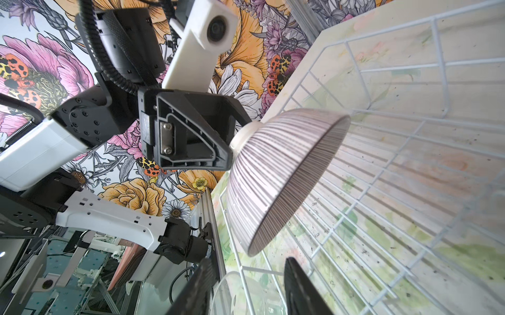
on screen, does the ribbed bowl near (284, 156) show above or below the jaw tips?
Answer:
Above.
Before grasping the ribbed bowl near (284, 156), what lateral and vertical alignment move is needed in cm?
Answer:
Right: 2.0 centimeters, then up: 5.2 centimeters.
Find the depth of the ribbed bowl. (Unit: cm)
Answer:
8.7 centimeters.
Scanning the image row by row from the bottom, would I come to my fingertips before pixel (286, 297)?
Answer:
No.
